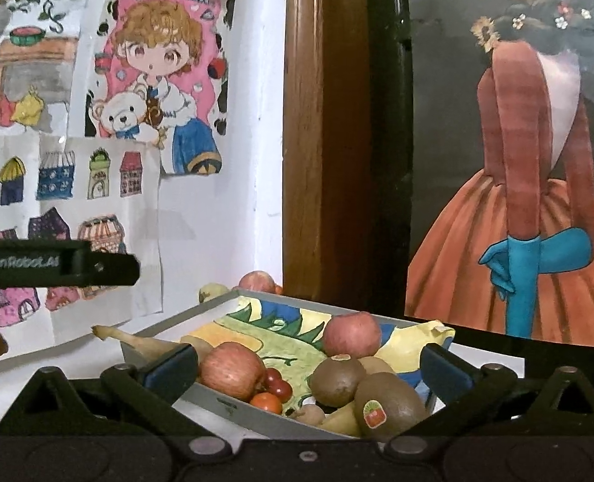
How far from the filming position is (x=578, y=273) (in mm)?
530

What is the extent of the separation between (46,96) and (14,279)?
339 millimetres

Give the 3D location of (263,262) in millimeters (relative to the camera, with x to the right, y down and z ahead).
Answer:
(-66, 42, 674)

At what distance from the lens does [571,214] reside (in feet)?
1.728

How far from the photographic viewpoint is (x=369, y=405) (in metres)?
0.231

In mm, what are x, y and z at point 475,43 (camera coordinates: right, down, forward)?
(373, -430, 574)

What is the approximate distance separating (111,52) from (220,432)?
19.23 inches

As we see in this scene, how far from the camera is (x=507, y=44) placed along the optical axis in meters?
0.536

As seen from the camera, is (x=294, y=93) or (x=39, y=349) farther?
(x=294, y=93)

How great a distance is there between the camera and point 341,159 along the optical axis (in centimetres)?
63.4

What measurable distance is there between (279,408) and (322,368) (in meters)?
0.058

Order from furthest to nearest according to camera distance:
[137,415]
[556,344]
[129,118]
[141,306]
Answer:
[556,344] → [141,306] → [129,118] → [137,415]

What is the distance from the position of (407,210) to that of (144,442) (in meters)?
0.731

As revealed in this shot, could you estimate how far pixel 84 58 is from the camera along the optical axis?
343mm

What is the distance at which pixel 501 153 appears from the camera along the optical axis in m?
0.593

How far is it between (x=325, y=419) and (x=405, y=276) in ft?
1.768

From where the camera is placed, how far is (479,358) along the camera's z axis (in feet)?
1.304

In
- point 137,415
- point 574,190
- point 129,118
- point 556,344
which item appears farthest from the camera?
point 556,344

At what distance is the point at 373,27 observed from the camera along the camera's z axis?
0.684m

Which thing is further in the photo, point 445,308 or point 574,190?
point 445,308

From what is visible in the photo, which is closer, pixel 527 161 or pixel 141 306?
pixel 141 306

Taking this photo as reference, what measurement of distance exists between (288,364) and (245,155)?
39.5 cm

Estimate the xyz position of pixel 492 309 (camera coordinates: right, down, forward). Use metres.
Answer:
(0.421, 0.143, 0.646)
